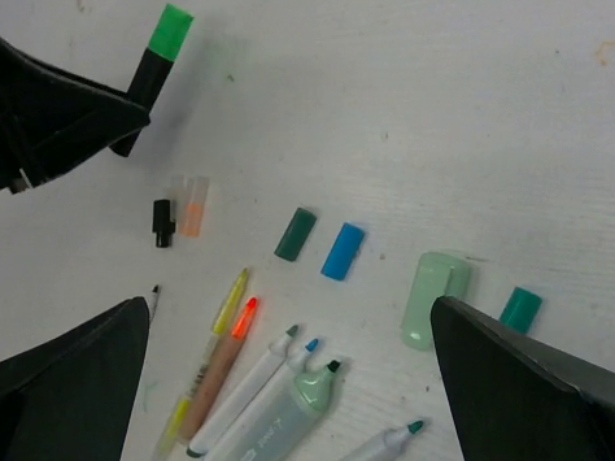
Give the lateral move that would center the gripper on the green cap at (175, 22).
Left: 3.0 inches.
Does the blue cap at (349, 240) lie on the left-hand or right-hand side of the gripper?
Right.
How far is the green cap at (175, 22) beyond where the jaws currently end, along the gripper axis?
8.9 inches.
Ignoring left-right and up-down, how far ahead of the fingers along the gripper's pointing direction is the blue cap at (349, 240)?
3.3 inches.
